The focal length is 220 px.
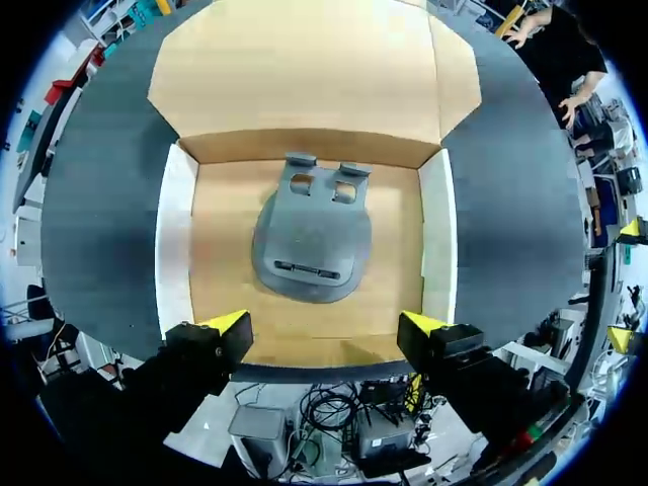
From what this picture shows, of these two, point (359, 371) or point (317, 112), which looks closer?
point (317, 112)

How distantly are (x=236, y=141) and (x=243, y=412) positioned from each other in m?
1.053

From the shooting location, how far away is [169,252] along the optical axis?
127 mm

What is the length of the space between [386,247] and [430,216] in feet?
0.134

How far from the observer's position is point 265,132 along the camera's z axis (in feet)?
0.399

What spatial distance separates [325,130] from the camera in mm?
122

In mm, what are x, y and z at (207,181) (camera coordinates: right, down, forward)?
(-95, -45, 148)

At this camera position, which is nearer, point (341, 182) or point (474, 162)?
point (341, 182)

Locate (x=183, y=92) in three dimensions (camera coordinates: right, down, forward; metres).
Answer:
(-0.098, -0.100, 0.097)

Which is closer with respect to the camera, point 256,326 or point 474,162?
point 256,326

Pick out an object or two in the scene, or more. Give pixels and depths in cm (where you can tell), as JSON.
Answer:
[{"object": "lid", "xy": [303, 71]}, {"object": "box", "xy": [173, 243], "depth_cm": 13.2}, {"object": "stand", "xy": [311, 243], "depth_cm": 13.3}]

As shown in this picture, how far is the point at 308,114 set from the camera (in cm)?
11.6

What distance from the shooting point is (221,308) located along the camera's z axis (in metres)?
0.143

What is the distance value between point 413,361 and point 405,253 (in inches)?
3.50

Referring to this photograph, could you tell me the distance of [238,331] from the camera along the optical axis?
89 millimetres

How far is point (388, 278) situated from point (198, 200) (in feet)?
0.520

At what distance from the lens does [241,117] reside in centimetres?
11.3

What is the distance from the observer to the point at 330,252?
0.440 feet
